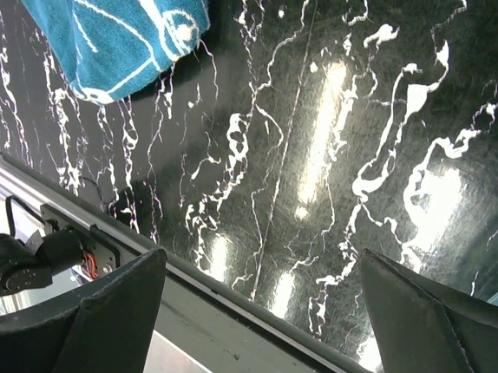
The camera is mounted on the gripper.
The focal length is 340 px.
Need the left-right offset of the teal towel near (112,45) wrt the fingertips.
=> 13.2 cm left
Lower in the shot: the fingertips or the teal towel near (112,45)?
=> the fingertips
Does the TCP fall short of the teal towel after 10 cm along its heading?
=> yes
